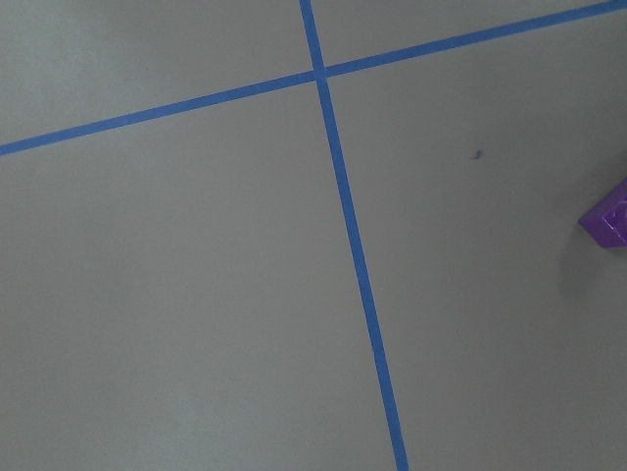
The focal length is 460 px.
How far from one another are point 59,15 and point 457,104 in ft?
1.274

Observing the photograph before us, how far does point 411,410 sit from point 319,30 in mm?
349

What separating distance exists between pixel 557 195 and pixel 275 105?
261 mm

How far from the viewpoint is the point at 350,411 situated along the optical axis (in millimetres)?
399

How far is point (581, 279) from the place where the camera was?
388 mm

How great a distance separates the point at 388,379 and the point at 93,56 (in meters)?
0.406

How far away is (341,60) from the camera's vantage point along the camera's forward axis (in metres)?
0.415

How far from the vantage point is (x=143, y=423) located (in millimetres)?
413

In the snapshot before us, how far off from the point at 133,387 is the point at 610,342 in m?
0.419

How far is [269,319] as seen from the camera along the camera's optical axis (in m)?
0.408

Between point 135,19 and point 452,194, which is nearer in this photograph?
point 452,194

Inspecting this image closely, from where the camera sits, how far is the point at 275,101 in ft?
1.371

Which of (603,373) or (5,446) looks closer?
(603,373)

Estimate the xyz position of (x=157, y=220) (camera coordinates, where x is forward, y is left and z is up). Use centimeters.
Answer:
(42.1, 14.5, 1.7)

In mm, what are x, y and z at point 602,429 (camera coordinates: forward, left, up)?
(381, -243, -161)

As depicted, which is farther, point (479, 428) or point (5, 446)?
point (5, 446)

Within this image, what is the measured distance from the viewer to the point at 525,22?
0.403m

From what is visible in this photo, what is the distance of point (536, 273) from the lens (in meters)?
0.392

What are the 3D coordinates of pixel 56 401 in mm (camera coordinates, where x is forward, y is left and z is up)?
(421, 239, -152)

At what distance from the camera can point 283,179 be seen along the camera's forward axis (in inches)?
16.28

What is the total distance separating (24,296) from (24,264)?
30 mm
